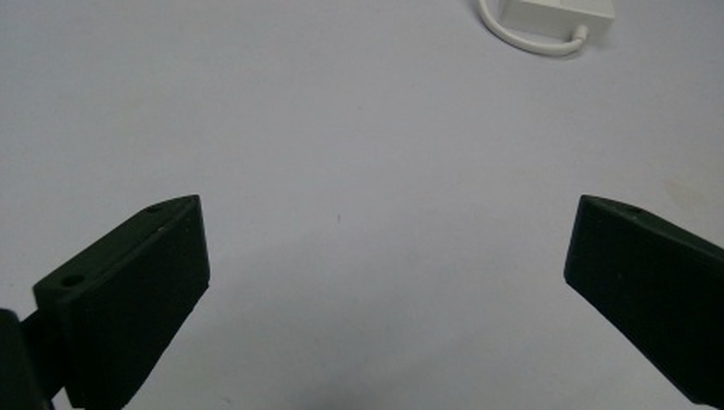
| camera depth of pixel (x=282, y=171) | 8 inches |
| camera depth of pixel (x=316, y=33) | 11 inches |
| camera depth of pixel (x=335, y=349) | 6 inches |
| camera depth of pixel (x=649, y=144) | 9 inches |
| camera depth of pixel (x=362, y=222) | 7 inches |
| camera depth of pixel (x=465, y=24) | 12 inches |
